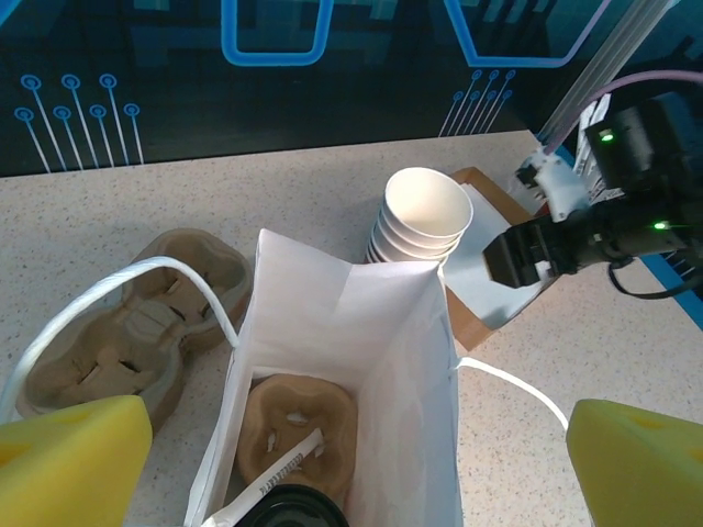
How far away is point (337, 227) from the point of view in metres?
0.602

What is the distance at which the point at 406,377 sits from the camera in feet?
0.931

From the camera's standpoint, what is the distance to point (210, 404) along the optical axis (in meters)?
0.428

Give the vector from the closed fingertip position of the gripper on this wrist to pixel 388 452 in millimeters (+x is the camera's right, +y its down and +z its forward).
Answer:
(24, 98, 202)

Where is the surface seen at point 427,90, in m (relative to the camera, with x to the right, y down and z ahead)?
(0.123, -0.277, 0.684)

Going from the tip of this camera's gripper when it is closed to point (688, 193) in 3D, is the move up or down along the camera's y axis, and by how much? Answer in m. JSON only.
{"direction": "up", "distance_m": 0.086}

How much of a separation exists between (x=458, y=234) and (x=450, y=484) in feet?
0.810

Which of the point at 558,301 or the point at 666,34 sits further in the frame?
the point at 666,34

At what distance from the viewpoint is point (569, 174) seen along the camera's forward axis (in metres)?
0.440

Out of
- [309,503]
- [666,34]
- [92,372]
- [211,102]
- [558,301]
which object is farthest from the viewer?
[666,34]

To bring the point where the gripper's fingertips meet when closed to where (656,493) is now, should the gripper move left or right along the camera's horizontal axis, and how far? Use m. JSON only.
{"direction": "right", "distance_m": 0.047}

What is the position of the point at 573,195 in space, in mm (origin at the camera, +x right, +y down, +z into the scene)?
(225, -68, 429)

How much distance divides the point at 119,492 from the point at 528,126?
0.939 meters

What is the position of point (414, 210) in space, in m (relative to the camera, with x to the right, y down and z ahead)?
(0.067, -0.056, 0.457)

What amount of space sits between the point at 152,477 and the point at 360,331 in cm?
24.6

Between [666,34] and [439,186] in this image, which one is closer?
[439,186]

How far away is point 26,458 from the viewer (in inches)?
2.62

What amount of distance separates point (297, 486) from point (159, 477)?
0.536ft

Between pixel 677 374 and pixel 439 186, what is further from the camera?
pixel 677 374

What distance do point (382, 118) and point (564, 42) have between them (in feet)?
1.097

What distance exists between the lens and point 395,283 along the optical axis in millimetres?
258

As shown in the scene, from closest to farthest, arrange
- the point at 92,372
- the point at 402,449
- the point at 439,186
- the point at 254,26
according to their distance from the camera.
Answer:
the point at 402,449, the point at 92,372, the point at 439,186, the point at 254,26

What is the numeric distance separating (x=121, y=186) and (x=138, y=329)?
280mm

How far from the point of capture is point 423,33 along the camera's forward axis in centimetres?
59.6

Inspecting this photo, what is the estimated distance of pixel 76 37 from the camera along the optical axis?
0.439m

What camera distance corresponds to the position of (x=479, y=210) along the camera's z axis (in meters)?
0.655

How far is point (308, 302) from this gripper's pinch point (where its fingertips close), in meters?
0.189
